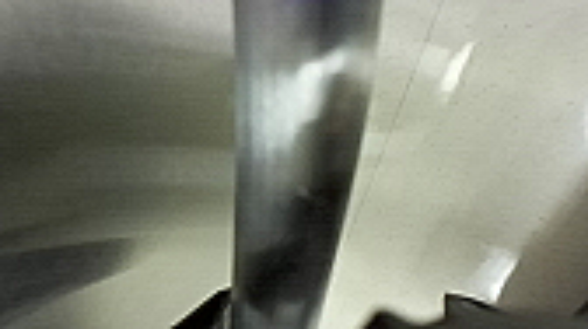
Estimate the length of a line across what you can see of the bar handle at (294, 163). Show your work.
Actual size ≈ 3.4 cm
Edges: (237, 163), (356, 165)
Size in the image = √((356 - 237)² + (165 - 163)²) = 119 px
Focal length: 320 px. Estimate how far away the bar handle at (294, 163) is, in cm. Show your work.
Depth = focal length · actual size / size in the image = 320 · 3.4 / 119 = 9.1 cm
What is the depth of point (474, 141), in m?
0.716
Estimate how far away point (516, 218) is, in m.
0.727
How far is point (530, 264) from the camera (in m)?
0.741
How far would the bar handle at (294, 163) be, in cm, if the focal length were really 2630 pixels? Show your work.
Depth = focal length · actual size / size in the image = 2630 · 3.4 / 119 = 75.1 cm
